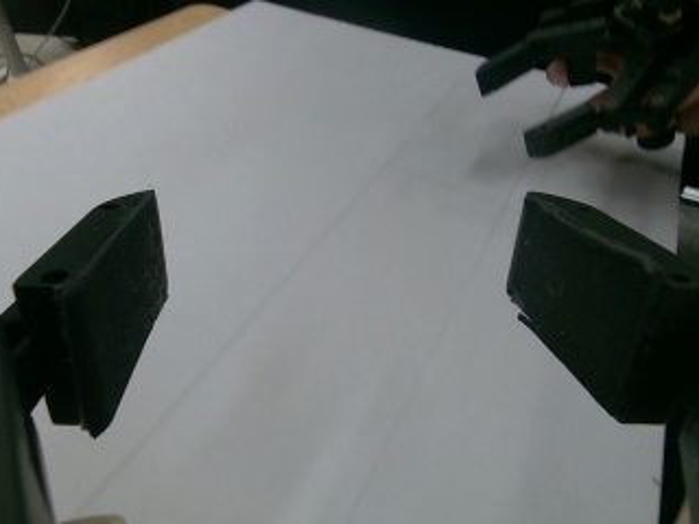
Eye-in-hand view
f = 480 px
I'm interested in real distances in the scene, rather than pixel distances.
Question: Kindly provide the distance between the spot at (212, 223) and the spot at (252, 304). A rough figure will do. Don't use digits.
Answer: Seven centimetres.

Question: Now find how far the spot at (9, 252) is from the spot at (333, 276). A rough figure will do. Don't use digits.
Answer: Twenty centimetres.

Question: What's the distance to the spot at (311, 501) from the camera position? A rough figure will do. Don't use digits.
Answer: Nineteen centimetres.

Question: In this picture, how far from the camera is the spot at (673, 64)? A rough figure will do. Don't use digits.
Answer: Twenty-nine centimetres.

Question: Please report the distance between the lens and the spot at (252, 304). A rough figure will do. Don't use digits.
Answer: Twenty-six centimetres.

